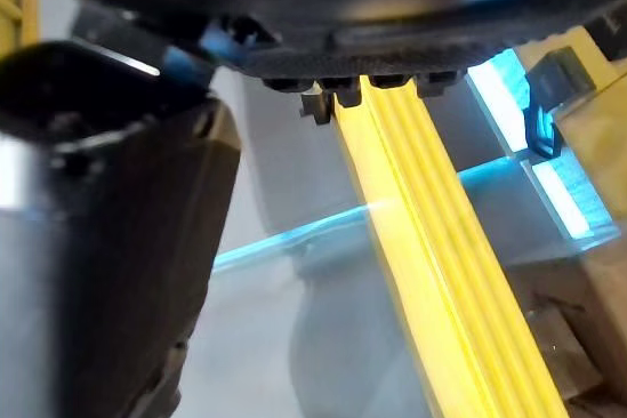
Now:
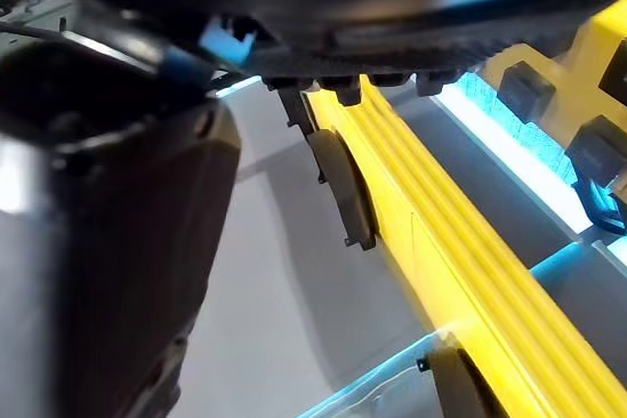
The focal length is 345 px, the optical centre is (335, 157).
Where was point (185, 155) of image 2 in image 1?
on the gripper
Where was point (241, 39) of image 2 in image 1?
on the gripper
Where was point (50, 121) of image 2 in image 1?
on the gripper
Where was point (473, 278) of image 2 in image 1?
[396, 143]
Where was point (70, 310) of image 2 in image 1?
on the gripper
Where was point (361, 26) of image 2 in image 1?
on the gripper
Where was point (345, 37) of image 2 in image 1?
on the gripper
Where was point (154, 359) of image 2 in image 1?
on the gripper
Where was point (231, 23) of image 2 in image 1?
on the gripper
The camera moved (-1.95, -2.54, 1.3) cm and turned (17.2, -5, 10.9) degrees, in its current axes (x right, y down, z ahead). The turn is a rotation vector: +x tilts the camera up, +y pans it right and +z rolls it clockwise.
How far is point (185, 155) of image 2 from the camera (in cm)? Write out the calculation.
Same point in image 1: it moves with the camera, so can't triangulate
Depth by eye ≈ 6.0 cm
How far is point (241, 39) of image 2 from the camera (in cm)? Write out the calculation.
Same point in image 1: it moves with the camera, so can't triangulate
Depth by eye ≈ 6.2 cm
